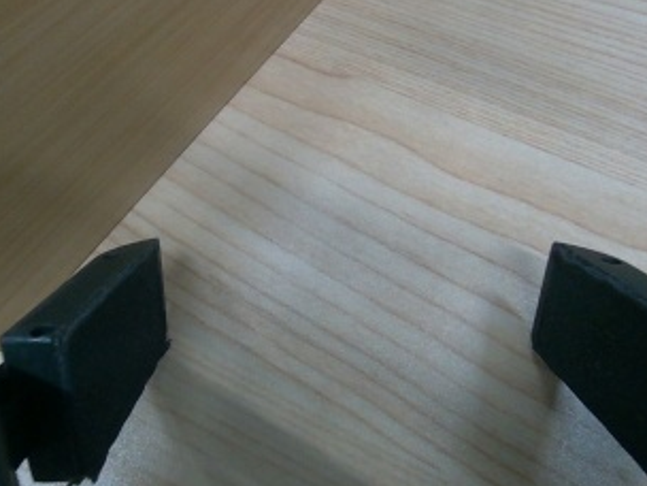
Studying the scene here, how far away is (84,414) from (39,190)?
5.5 cm

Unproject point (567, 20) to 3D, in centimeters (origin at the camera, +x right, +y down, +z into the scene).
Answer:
(7.9, -7.2, 15.3)

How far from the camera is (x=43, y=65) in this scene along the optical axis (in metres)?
0.08

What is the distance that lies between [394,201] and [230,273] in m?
0.04

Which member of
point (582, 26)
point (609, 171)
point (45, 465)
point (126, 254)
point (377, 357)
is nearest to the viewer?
point (45, 465)

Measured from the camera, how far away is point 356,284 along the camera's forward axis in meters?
0.11

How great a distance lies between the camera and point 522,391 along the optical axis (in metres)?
0.10

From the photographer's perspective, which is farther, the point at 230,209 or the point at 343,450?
the point at 230,209

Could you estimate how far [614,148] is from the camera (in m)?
0.13

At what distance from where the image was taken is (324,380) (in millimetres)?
99

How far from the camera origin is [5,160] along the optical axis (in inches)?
3.31

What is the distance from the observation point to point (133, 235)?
11.6 cm

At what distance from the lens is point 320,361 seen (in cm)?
10.1

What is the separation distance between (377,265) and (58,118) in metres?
0.08

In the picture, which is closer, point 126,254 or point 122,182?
point 126,254

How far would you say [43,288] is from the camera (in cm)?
9.5

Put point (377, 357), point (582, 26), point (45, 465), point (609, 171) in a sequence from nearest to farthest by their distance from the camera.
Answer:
1. point (45, 465)
2. point (377, 357)
3. point (609, 171)
4. point (582, 26)

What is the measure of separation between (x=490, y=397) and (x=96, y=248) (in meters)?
0.10

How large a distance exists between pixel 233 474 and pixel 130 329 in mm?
39

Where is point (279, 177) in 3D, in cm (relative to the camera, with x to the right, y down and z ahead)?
(-1.2, -1.7, 12.3)

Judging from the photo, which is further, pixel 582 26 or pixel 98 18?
pixel 582 26

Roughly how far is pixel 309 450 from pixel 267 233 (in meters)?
0.05

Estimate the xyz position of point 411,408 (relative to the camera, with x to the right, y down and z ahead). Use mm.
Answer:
(18, 34, 97)
